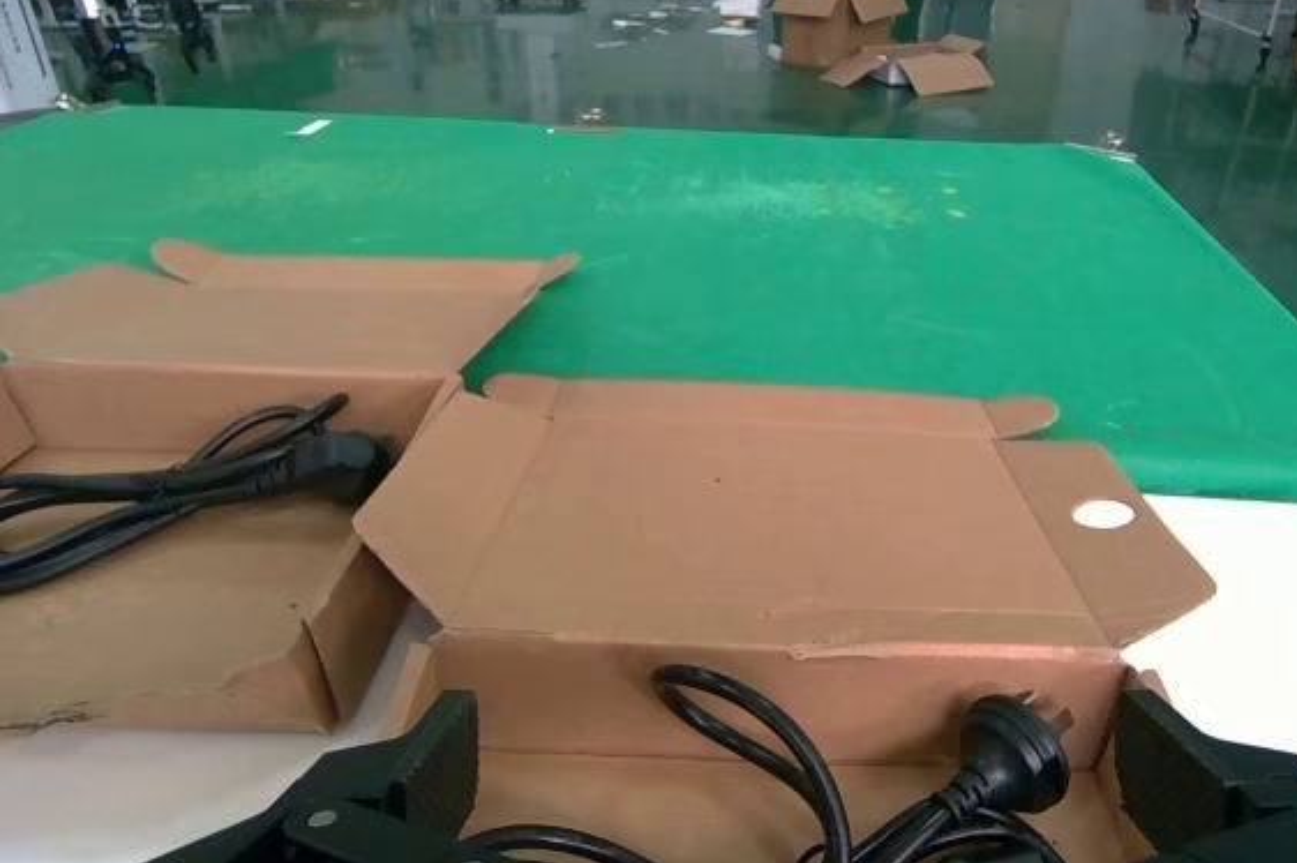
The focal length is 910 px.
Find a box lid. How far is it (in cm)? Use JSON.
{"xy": [797, 520], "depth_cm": 37.8}
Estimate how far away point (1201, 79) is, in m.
3.91
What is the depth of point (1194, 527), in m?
0.44
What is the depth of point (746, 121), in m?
3.37
